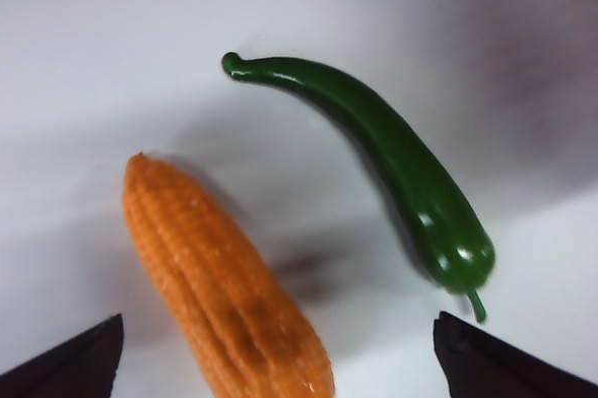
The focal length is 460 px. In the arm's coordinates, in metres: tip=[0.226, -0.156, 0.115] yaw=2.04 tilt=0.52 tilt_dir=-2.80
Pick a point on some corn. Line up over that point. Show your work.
Corn: pixel (260, 354)
Where the gripper would land: (274, 325)
Offset right in the image: about -0.004 m
Offset up in the image: about -0.010 m
Image right, in the arm's axes = (cos(yaw), sin(yaw)) = (cos(2.04), sin(2.04)) = (-0.452, 0.892)
Image up, in the arm's axes = (-sin(yaw), cos(yaw)) = (-0.892, -0.452)
Move = offset right * image right + offset up * image up = -0.004 * (-0.452, 0.892) + (-0.010) * (-0.892, -0.452) = (0.011, 0.001) m
New position = tip + move = (0.226, -0.156) + (0.011, 0.001) = (0.237, -0.155) m
Distance to move = sqrt(0.011^2 + 0.001^2) = 0.011 m
Lined up already (within 0.02 m)? 0.011 < 0.02, so yes
